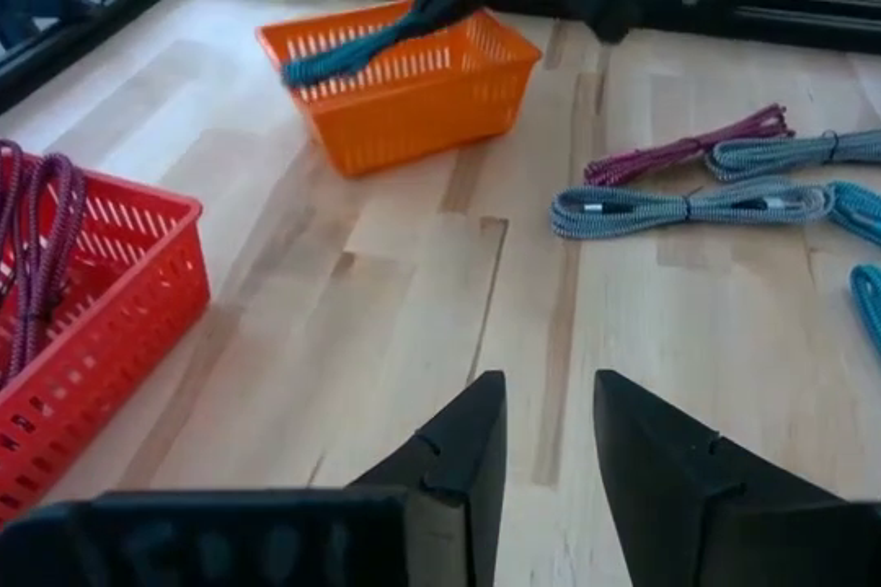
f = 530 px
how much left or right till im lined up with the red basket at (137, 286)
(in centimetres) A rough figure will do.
left 16 cm
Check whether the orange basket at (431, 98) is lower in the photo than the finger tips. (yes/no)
no
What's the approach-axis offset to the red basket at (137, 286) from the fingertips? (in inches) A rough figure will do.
4 in
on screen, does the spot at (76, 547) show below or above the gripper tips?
below
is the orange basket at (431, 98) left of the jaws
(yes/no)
yes
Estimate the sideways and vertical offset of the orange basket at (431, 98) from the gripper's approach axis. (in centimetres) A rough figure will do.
left 6 cm / up 6 cm
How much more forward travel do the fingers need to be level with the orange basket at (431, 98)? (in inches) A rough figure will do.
10 in
